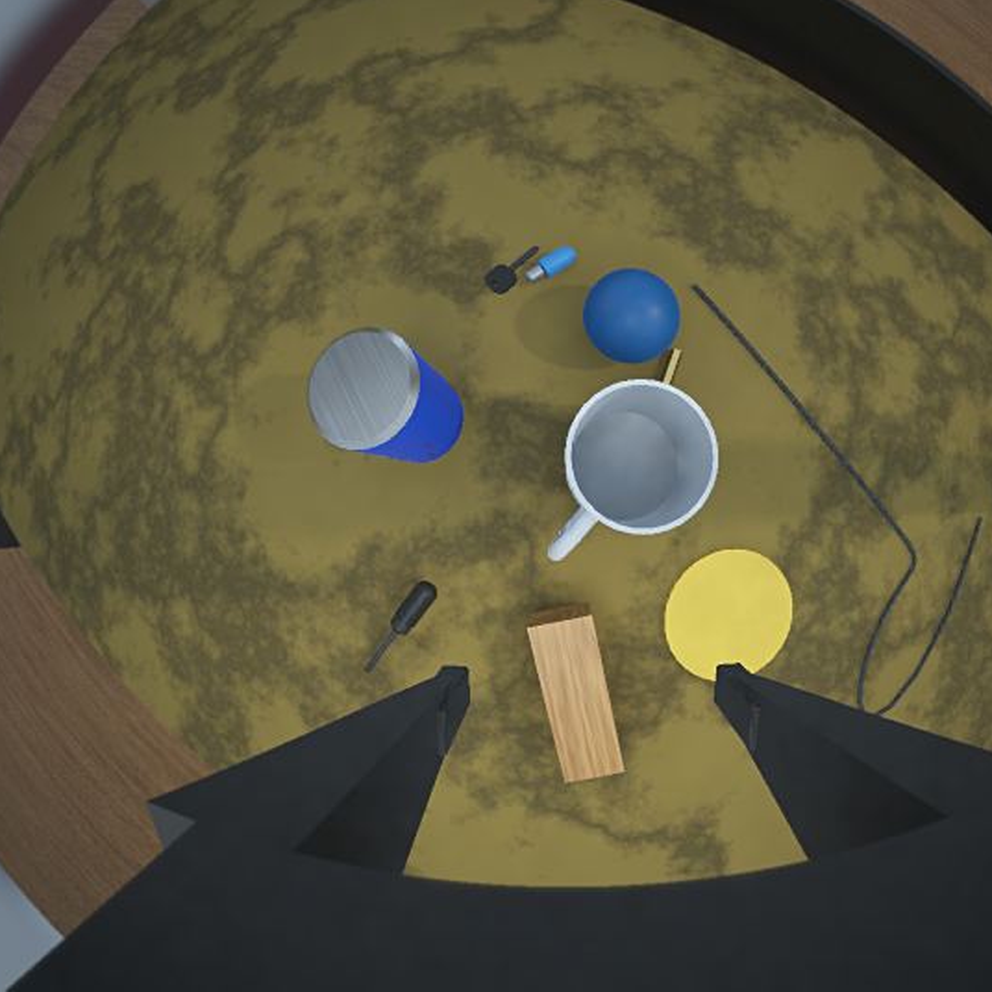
**is the mug more right than the gripper fingers**
yes

**how much do we translate the arm in the plane perpendicular to the gripper's axis to target the block**
left 2 mm, then down 66 mm

**How far must the end effector move forward until its tips are level with the driver bit at (670, 365)?**
roughly 192 mm

**Report fingertip-to-can range.**
roughly 171 mm

**if the hand moves 450 mm straight ahead, does it still fall short of the mug**
no

**gripper has to go right for the coaster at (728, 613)?**
yes

**Range to the coaster?**
roughly 359 mm

